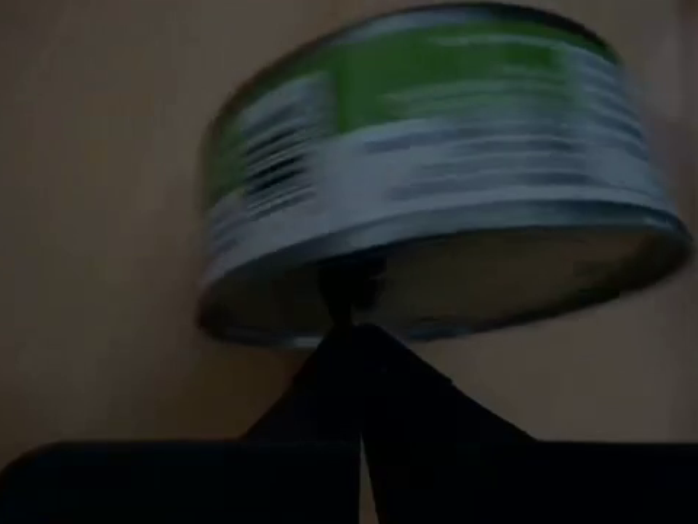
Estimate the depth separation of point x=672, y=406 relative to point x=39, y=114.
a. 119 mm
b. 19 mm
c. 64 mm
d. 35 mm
d
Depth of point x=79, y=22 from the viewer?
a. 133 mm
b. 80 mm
a
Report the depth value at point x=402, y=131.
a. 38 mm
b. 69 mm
b
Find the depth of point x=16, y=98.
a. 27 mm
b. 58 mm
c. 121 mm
c
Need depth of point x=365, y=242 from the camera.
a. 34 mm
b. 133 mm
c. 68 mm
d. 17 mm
c
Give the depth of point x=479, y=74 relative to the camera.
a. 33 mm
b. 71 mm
b
